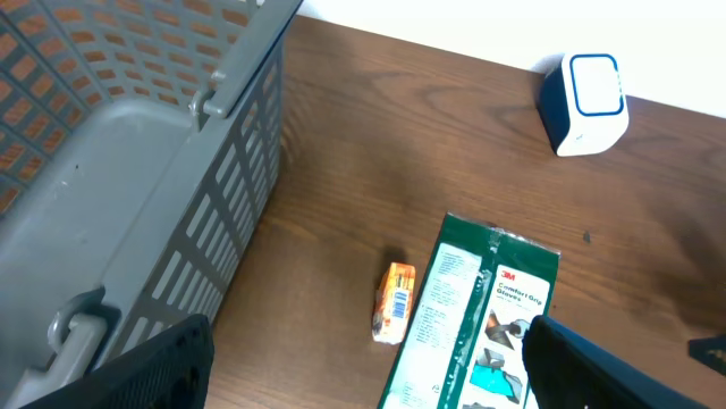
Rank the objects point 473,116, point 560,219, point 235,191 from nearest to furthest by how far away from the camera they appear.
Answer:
1. point 235,191
2. point 560,219
3. point 473,116

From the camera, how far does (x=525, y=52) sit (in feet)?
1.835

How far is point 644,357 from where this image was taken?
419mm

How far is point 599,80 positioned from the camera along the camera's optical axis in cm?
48.1

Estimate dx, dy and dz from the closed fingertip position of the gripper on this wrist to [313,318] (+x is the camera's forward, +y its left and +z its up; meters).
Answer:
(0.301, 0.053, -0.089)

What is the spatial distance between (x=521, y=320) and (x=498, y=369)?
57 millimetres

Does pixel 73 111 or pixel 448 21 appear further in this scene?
pixel 448 21

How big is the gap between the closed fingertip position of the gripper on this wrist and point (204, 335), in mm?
41

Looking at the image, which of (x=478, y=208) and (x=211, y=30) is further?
(x=478, y=208)

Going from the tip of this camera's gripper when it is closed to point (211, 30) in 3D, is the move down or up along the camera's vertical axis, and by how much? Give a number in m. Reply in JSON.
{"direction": "up", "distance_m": 0.198}

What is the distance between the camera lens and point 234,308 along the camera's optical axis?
1.285ft

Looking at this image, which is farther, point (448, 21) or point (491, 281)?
point (448, 21)

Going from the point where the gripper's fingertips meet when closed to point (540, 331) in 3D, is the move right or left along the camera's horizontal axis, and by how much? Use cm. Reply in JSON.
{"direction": "right", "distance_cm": 4.3}

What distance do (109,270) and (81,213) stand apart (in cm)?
32.5

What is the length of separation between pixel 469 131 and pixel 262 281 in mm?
340

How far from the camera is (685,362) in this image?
422mm

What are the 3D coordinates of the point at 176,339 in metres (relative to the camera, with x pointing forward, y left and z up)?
(0.081, 0.042, -0.030)

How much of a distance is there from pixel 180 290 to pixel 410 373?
24.8cm

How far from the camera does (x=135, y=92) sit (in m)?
0.449

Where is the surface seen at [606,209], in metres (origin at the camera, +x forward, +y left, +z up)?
(0.492, -0.326, -0.007)

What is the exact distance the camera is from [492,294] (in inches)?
15.98

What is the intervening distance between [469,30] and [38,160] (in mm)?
571

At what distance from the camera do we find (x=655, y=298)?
1.474 feet

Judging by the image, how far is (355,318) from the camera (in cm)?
40.1

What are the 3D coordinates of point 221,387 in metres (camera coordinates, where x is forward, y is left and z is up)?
(0.361, 0.141, -0.181)

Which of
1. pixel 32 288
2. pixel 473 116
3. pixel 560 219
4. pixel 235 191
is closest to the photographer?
pixel 235 191

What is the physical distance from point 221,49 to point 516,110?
1.355 ft
